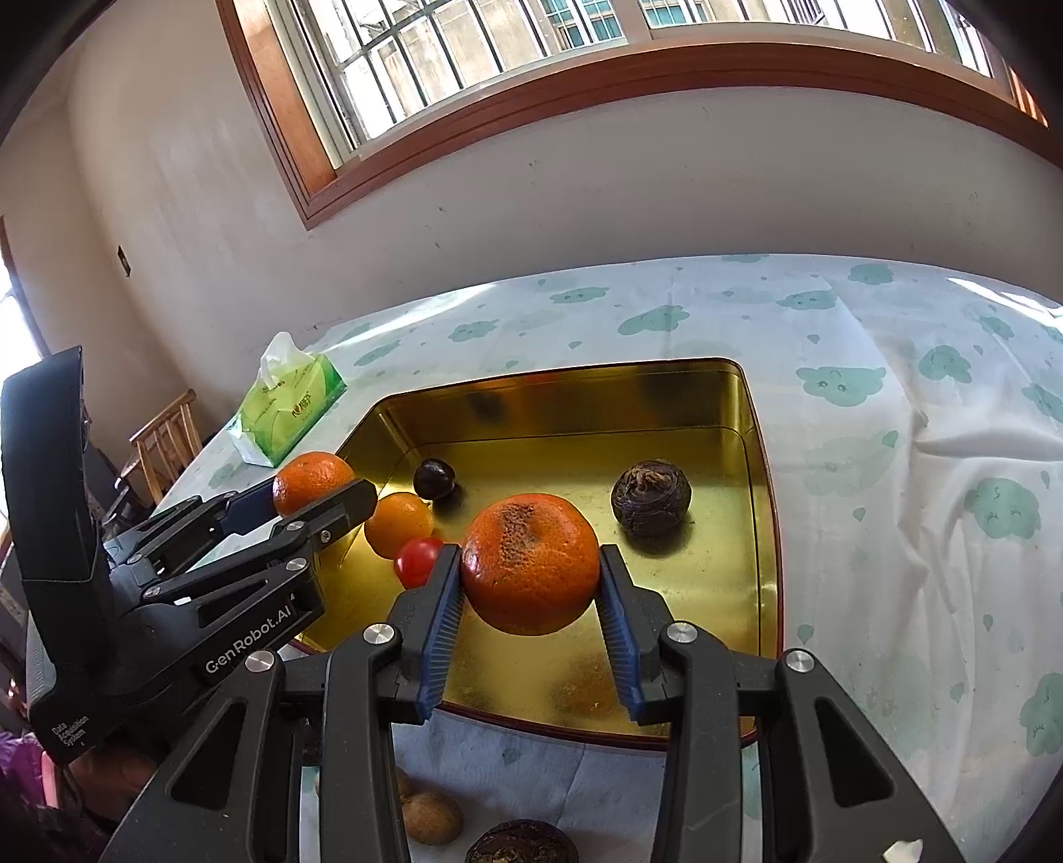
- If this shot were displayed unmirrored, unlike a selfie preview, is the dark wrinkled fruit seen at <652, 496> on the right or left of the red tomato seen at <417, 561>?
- right
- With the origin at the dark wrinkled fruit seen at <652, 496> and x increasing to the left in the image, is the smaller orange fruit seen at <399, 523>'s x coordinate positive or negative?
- positive
